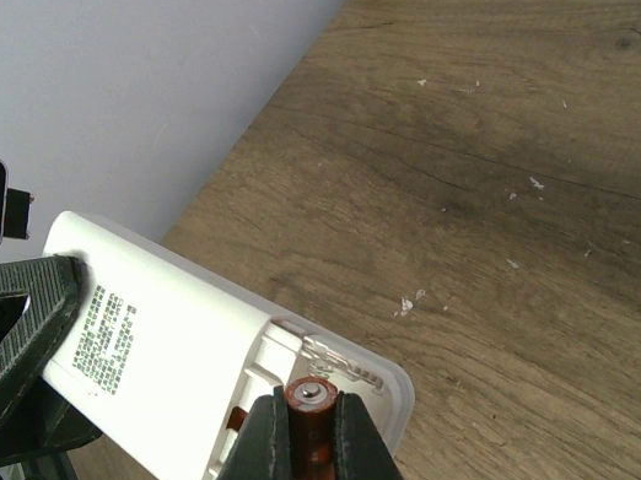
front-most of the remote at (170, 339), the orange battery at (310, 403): orange battery
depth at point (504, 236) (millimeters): 365
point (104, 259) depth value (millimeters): 140
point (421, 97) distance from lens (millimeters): 488
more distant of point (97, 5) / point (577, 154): point (97, 5)
